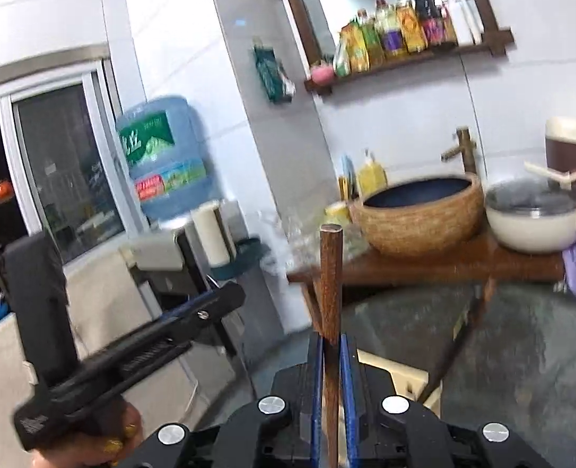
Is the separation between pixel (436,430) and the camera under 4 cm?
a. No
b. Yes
a.
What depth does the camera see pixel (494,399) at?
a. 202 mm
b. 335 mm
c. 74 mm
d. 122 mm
b.
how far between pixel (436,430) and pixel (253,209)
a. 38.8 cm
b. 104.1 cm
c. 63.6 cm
b.
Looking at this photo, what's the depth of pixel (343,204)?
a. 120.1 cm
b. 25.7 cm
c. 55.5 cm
a.
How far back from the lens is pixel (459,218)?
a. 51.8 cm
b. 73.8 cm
b.
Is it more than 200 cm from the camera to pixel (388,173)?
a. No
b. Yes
a.
